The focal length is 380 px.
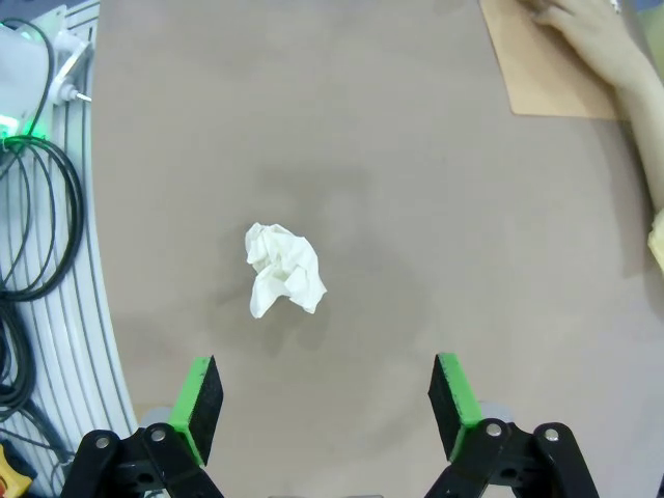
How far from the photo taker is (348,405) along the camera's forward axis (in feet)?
0.892

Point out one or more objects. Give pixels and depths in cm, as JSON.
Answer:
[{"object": "ball", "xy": [281, 269], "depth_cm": 23.7}, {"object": "tan cover", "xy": [549, 72], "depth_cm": 27.1}]

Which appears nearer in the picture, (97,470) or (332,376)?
(97,470)

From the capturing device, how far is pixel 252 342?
26.6cm

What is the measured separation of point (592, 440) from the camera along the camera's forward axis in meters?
0.290

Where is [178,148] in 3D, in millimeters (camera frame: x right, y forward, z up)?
(-114, 258, 81)

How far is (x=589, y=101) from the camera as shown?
27.5 centimetres

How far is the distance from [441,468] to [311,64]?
0.345 m

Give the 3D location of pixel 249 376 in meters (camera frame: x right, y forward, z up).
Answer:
(-0.061, 0.267, -0.088)

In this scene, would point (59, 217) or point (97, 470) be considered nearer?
point (97, 470)

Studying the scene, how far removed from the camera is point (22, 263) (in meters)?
0.385

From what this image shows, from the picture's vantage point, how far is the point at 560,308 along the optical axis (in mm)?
280

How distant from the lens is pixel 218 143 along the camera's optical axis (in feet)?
0.851

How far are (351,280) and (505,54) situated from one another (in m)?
0.235

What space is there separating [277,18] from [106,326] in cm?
38.2

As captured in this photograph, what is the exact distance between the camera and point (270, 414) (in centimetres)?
26.9

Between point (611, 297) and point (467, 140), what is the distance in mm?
203

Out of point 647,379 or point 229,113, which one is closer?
point 229,113
